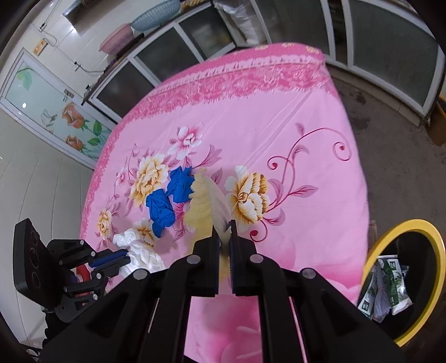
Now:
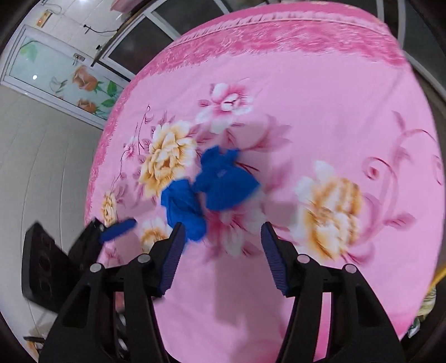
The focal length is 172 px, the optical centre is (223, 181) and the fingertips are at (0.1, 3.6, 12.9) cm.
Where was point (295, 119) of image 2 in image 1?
[225, 144]
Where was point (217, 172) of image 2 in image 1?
[179, 181]
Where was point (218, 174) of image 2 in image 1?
[179, 181]
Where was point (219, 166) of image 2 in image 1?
[181, 178]
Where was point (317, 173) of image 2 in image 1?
[237, 173]
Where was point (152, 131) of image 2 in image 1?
[138, 162]
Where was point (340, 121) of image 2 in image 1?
[253, 139]
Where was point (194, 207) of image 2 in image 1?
[168, 205]
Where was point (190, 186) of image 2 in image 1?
[164, 192]
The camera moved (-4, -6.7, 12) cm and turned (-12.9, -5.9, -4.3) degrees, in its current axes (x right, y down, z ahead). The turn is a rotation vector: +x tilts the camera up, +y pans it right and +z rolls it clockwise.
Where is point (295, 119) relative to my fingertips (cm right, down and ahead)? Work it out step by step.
Match in image 1: (225, 144)
Lens distortion: too large to triangulate
Estimated depth ≈ 18.0 cm
Right of the camera ≈ 8.5 cm
Down from the camera ≈ -7.3 cm
From the fingertips = (right, down, depth) − fingertips = (8.5, -7.3, 18.0) − (0.1, 3.6, 12.9) = (8.4, -10.9, 5.1) cm
Between the fingers? no
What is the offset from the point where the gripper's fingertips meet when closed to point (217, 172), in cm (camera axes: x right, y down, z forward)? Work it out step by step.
Match in image 1: (179, 181)
Lens distortion: small
Corrected for the turn = (179, 181) rotated by (12.9, 5.9, 4.3) degrees = (198, 139)
Disparity in y = 139 − 172 = -33 px
Pixels from centre = 139 − 181 = -42 px
Depth = (focal length × move down − pixels from centre × move ahead) ÷ disparity = (172 × (-6.7) − (-42) × 12) ÷ (-33) = (-1152.4 − (-504)) ÷ (-33) = -648.4 ÷ (-33) = 19.6 cm
Right of the camera = (x − centre x) × depth ÷ focal length = (217 − 223) × 19.6 ÷ 172 = -0.7 cm
Down from the camera = (y − centre y) × depth ÷ focal length = (172 − 181) × 19.6 ÷ 172 = -1.0 cm
From the fingertips = (right, down, depth) − fingertips = (-0.7, -1.0, 19.6) − (0.1, 3.6, 12.9) = (-0.8, -4.6, 6.7) cm
Between the fingers? no
